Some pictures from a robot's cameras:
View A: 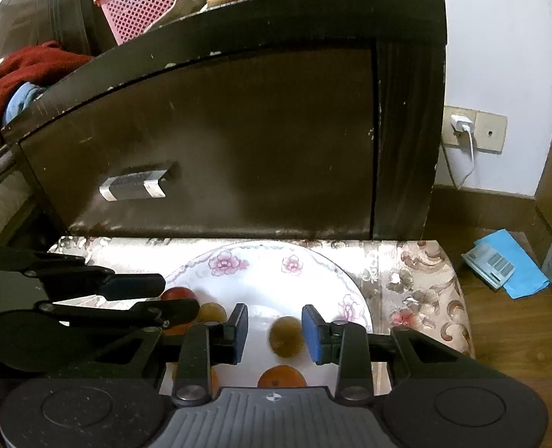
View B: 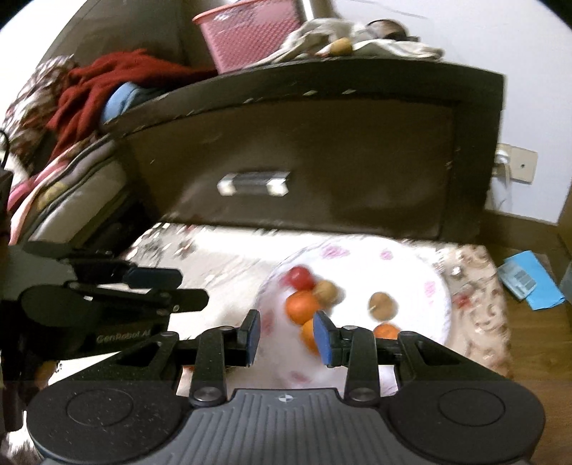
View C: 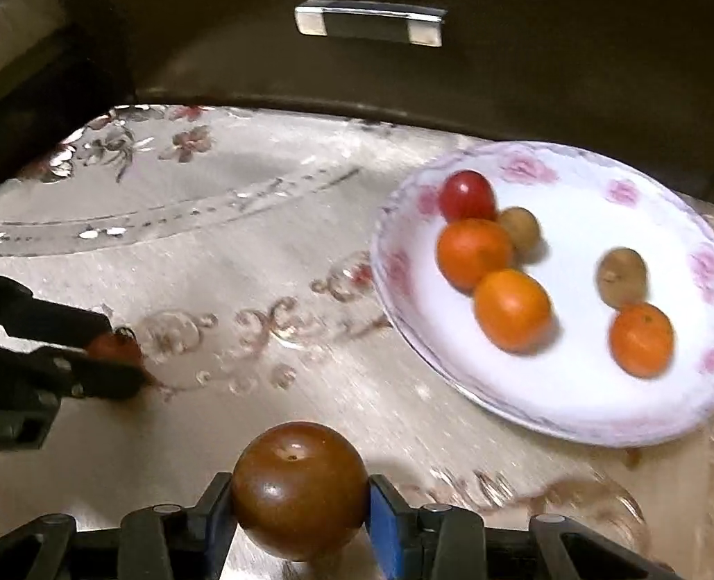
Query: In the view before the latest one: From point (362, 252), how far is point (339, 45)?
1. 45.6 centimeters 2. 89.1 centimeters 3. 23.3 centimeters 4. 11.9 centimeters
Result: 3. 23.3 centimeters
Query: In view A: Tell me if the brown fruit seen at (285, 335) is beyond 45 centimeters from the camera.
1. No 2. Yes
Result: 1. No
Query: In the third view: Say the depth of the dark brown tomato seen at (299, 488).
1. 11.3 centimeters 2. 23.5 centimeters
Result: 1. 11.3 centimeters
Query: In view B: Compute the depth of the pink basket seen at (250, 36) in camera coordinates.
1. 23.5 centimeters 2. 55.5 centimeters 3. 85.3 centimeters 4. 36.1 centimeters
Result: 4. 36.1 centimeters
